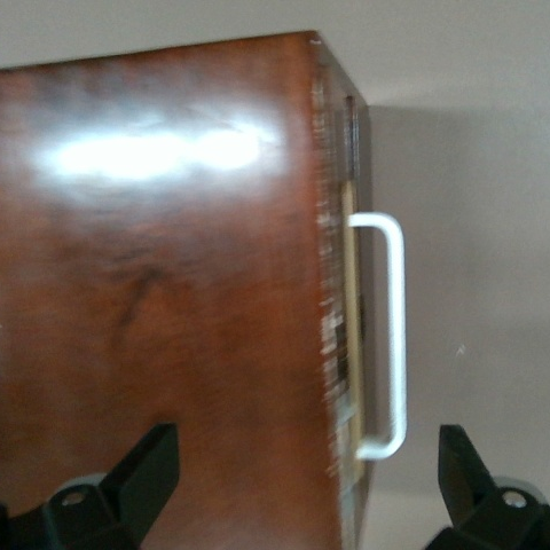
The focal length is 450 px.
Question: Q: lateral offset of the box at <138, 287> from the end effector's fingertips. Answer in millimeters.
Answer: 102 mm to the left

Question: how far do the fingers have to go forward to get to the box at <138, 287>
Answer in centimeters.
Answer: approx. 9.2 cm

